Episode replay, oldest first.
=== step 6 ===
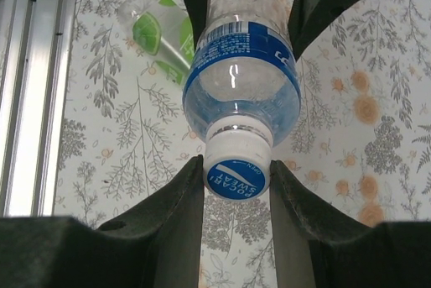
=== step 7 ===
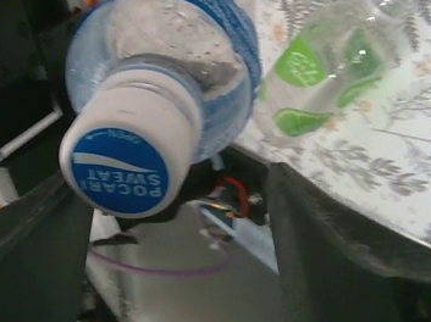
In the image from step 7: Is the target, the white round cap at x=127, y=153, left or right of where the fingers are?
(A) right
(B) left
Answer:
(B) left
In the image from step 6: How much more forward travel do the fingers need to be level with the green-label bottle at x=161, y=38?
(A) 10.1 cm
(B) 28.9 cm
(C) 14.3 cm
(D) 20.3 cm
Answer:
(D) 20.3 cm
